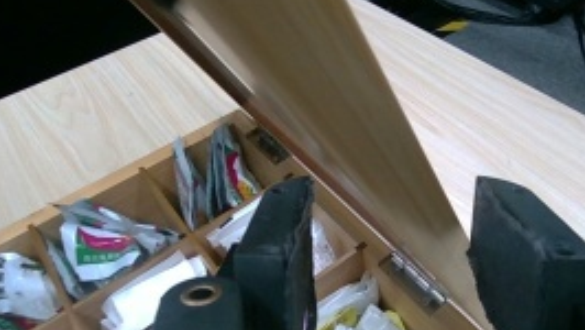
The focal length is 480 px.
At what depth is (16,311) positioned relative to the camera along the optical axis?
25.0cm

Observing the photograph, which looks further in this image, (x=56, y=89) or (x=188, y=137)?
(x=56, y=89)

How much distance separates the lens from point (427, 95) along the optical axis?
0.45m

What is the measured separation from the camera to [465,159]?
38.9 centimetres

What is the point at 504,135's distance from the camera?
40.2 centimetres

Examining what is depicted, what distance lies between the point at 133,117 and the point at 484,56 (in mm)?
1333

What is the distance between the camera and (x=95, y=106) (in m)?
0.50

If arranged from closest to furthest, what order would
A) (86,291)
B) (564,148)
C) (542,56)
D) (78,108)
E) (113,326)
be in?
(113,326) → (86,291) → (564,148) → (78,108) → (542,56)

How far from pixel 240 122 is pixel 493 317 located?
27.3cm

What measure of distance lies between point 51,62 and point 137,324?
0.82 metres

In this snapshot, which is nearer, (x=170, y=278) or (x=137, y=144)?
(x=170, y=278)

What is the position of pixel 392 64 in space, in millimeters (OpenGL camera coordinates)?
(105, 104, -492)

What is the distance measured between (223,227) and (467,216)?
18.4cm

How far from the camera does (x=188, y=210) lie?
297 millimetres

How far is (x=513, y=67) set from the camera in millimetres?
1456

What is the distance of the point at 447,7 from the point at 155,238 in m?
1.62

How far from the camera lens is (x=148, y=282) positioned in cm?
27.0

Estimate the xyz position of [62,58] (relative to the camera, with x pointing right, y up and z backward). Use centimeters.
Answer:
(-41.9, 19.6, -94.3)

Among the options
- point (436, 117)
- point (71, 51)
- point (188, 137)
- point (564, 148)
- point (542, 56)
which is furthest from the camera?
point (542, 56)

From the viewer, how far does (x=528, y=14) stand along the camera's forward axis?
62.65 inches

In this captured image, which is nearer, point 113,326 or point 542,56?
point 113,326

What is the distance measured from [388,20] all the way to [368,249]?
1.231 feet

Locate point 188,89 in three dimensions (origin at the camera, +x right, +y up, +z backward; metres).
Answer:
(-0.104, 0.077, -0.505)
